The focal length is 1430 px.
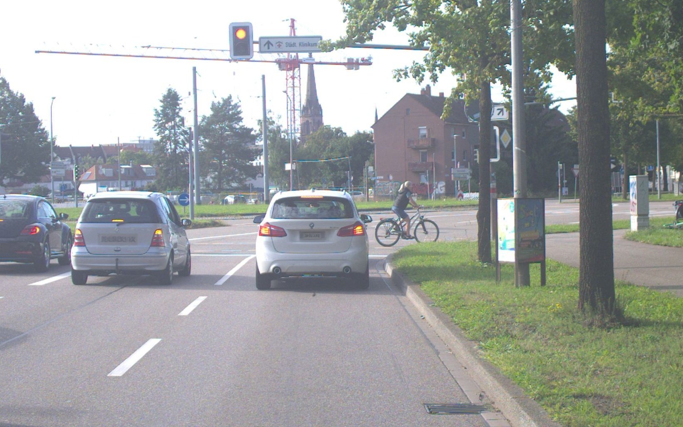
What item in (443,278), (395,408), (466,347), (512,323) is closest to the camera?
(395,408)

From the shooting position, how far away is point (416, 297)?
2114cm

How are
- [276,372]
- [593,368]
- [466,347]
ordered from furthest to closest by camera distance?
[466,347], [276,372], [593,368]

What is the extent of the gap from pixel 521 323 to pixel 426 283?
700 centimetres

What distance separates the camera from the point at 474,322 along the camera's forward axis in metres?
15.1

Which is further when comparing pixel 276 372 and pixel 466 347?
pixel 466 347

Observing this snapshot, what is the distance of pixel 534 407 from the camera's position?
31.2ft

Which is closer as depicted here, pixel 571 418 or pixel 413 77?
pixel 571 418

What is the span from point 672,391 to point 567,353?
244cm

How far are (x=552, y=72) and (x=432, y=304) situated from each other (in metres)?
6.19

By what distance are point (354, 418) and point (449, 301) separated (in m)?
8.24

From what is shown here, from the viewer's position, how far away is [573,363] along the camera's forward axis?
11.7 m

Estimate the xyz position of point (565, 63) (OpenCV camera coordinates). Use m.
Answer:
(3.54, -2.37, 22.72)

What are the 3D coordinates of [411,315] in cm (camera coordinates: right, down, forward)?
(89, 129, 1811)

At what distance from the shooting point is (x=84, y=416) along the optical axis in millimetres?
9850

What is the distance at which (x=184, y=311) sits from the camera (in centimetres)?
1859

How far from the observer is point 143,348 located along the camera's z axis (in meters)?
14.3

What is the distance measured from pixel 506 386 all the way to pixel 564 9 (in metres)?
12.0

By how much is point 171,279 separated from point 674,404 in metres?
15.2

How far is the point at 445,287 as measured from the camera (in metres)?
20.2

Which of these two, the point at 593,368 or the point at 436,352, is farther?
the point at 436,352

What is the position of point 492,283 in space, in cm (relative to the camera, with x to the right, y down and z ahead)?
(219, 100, 2072)

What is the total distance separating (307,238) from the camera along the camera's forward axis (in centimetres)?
2192
